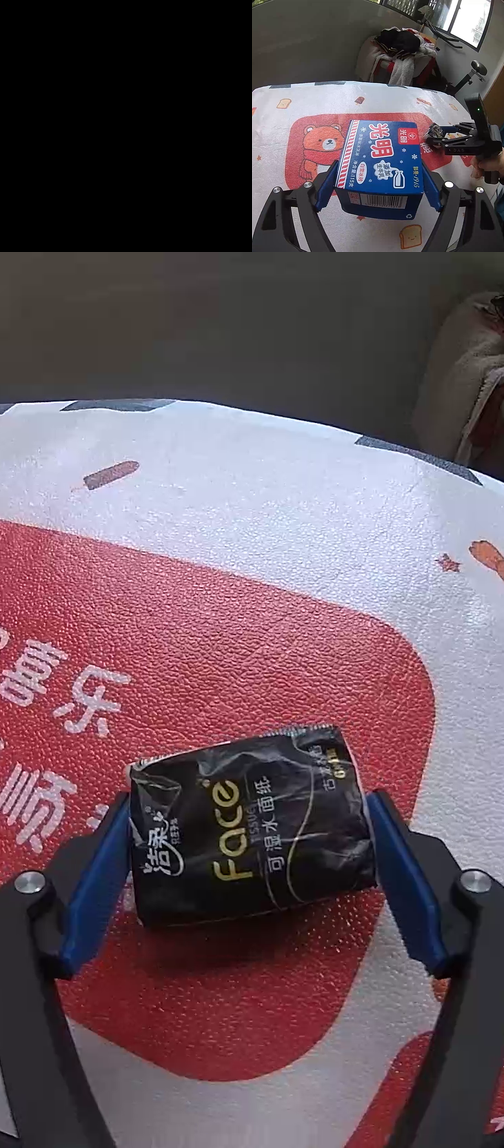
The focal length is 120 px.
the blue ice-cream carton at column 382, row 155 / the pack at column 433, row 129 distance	9 inches
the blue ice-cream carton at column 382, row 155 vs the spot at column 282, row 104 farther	The spot at column 282, row 104
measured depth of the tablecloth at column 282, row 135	7 inches
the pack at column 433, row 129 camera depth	11 inches
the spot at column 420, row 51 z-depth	31 inches
